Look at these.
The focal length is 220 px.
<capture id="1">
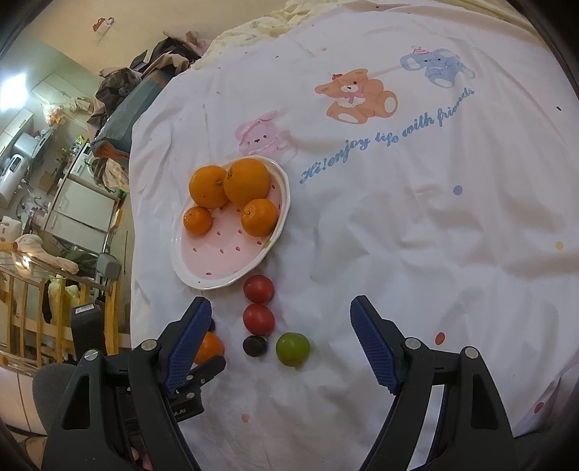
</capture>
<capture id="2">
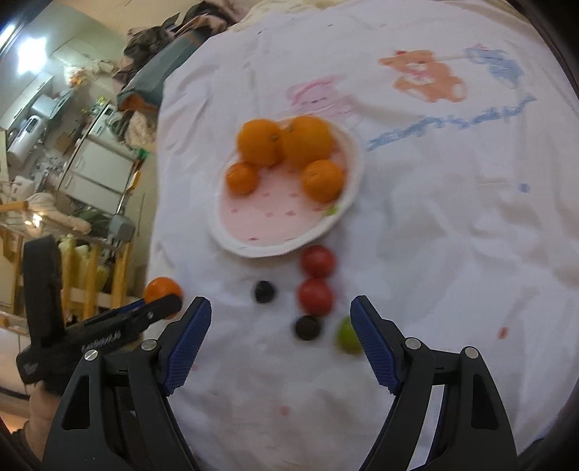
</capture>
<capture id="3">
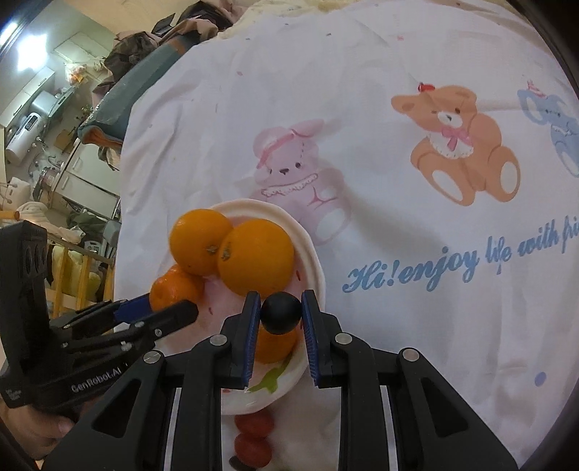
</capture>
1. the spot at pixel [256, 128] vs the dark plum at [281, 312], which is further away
the spot at pixel [256, 128]
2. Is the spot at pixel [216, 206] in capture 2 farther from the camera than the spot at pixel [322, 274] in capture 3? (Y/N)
Y
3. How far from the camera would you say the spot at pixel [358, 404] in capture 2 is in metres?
0.13 m
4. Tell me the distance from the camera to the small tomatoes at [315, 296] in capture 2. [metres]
0.18 m
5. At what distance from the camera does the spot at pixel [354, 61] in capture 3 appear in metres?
0.21 m
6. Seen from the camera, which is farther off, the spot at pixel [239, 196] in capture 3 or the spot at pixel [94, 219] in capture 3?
the spot at pixel [94, 219] in capture 3
